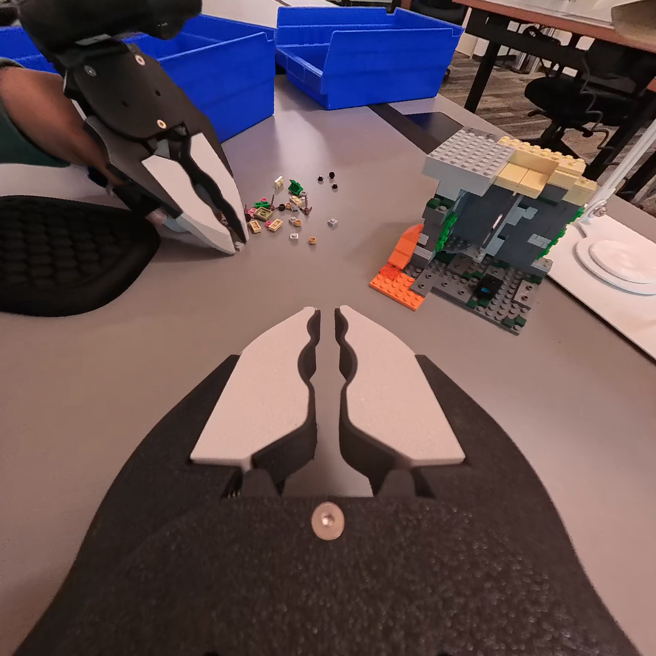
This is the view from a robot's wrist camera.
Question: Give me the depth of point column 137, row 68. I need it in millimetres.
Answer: 197 mm

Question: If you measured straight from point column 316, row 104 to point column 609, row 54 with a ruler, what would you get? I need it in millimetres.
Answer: 1445 mm

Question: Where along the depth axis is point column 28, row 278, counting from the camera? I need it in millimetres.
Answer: 210 mm

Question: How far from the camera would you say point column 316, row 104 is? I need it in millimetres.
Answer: 520 mm

